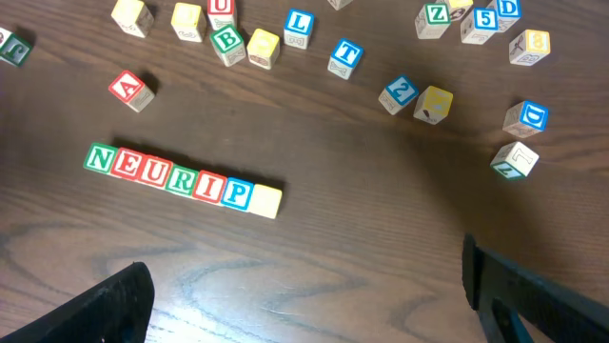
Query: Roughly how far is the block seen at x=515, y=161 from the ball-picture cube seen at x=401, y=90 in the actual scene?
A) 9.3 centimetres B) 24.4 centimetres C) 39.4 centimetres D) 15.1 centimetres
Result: D)
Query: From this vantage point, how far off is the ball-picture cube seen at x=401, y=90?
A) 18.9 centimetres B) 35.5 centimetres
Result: B)
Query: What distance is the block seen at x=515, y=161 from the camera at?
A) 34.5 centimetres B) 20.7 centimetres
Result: A)
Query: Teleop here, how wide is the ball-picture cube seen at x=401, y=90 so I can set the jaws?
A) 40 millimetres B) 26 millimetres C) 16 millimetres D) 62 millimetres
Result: A)
